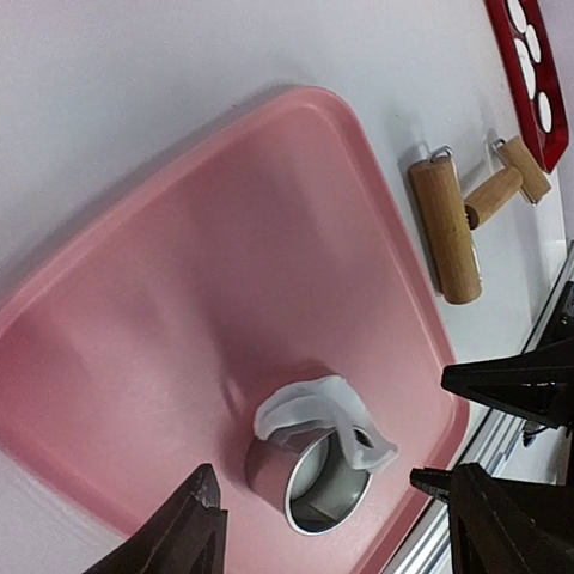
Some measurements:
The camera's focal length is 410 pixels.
After mirroring the image top-to-bottom, on which side of the gripper, left or right, would the handle at pixel (496, 190) sit? right
Which way should the wooden roller at pixel (433, 178) slide to reach the nearer side edge of the photo, right or left? right
